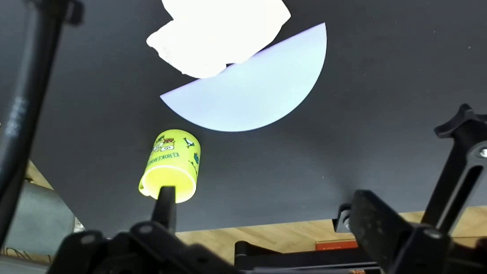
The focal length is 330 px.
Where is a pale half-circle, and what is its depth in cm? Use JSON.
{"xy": [235, 101], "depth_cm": 51.8}
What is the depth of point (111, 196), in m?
0.70
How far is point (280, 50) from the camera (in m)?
0.46
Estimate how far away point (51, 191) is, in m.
1.38
